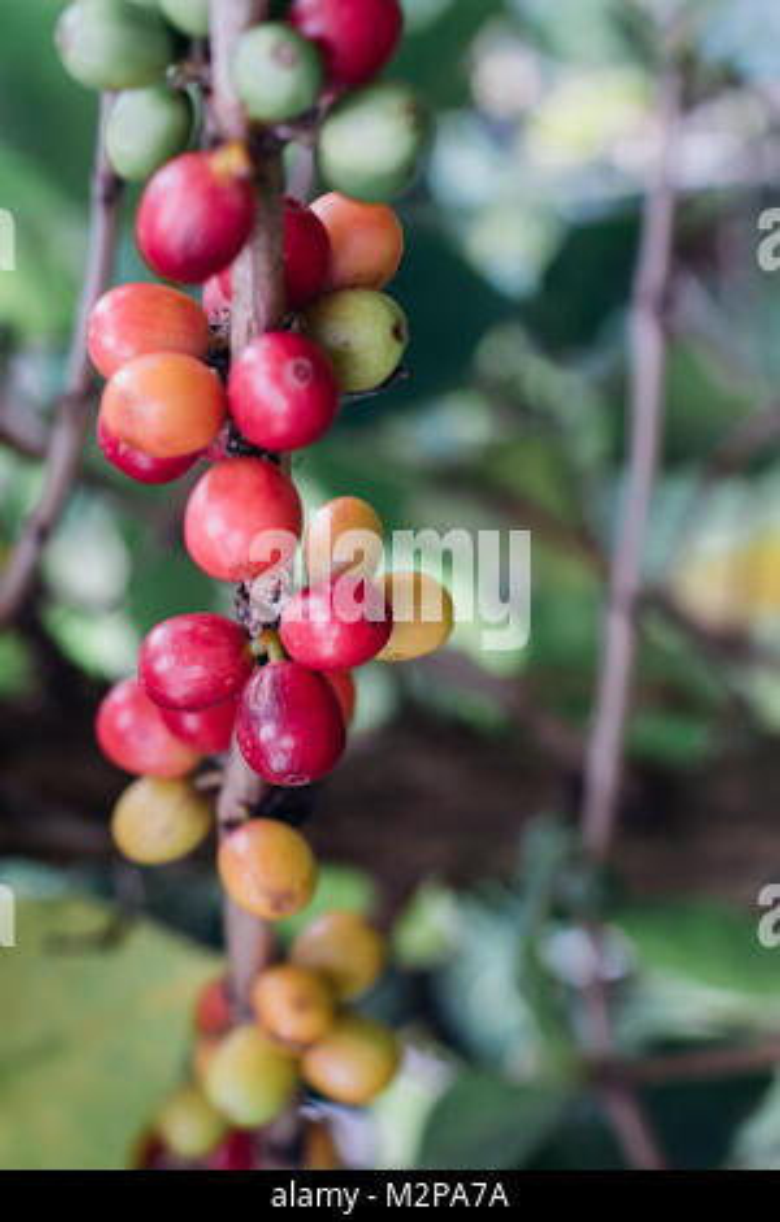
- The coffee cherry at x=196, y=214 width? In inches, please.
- Just about 0.5 in.
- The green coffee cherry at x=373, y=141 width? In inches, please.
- Just about 0.5 in.
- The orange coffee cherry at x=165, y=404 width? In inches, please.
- Just about 0.5 in.
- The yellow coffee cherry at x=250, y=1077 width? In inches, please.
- Just about 0.5 in.
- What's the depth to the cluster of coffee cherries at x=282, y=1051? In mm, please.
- Roughly 262 mm.
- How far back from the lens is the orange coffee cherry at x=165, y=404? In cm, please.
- 19.5 cm, roughly.
